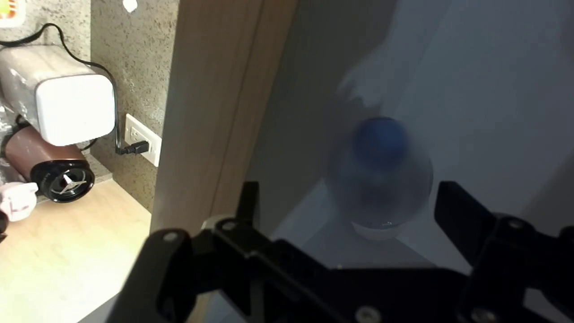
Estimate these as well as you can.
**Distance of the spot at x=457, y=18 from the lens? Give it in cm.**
33.4 cm

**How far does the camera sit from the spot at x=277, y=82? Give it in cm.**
14.8 cm

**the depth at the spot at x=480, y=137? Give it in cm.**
35.2 cm

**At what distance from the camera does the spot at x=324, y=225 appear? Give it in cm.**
40.8 cm

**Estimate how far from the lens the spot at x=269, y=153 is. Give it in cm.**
17.9 cm

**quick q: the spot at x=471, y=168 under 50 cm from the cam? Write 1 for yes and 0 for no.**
1

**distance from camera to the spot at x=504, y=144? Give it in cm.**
34.1 cm

